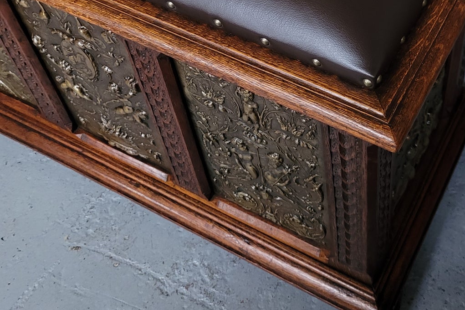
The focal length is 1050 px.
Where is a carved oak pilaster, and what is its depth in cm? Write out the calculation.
Position in the image: (169, 117)
Edges: (136, 42), (203, 196)
Size in the image = sqrt((203 - 136)**2 + (196 - 42)**2) = 168 px
Physical size ~ 25.2 cm
Distance from the camera = focal length * physical size / size in the image = 1050 * 25.2 / 168 = 157.5 cm
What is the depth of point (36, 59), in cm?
168.1
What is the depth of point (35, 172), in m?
1.881
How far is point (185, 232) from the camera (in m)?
1.791
